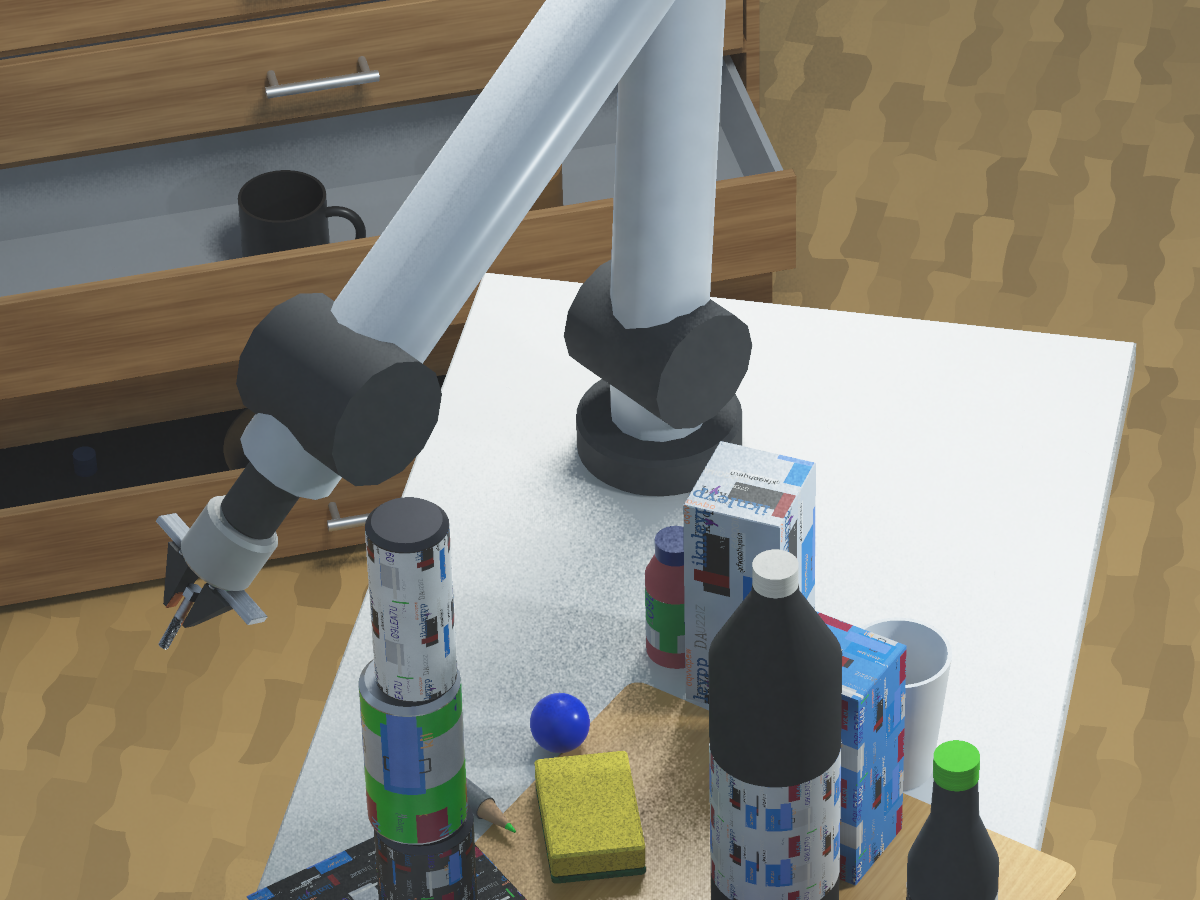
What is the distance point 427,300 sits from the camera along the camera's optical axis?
132.41 inches

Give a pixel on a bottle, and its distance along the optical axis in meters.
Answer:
[953, 834], 3.172 meters

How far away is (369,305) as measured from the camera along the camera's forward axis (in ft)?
11.010

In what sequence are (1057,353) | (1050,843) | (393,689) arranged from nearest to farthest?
(393,689) → (1057,353) → (1050,843)

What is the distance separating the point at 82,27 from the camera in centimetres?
457.0

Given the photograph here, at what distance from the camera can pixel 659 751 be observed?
349.9cm

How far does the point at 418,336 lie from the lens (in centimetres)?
336.4

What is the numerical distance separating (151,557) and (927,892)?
5.520ft

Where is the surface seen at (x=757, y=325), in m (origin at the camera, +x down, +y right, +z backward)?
(-0.098, 0.124, -3.880)

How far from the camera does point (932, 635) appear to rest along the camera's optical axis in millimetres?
3434

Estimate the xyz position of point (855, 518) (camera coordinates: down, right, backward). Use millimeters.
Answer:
(52, 192, -3695)

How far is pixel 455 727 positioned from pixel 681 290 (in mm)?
570

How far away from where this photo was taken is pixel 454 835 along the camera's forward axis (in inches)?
126.97

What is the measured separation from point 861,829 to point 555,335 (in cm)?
65.7

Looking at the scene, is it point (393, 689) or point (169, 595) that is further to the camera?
point (169, 595)

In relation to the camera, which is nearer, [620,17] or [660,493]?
[620,17]

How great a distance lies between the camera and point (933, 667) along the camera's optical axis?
344.5 cm

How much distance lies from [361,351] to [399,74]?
138.8 cm
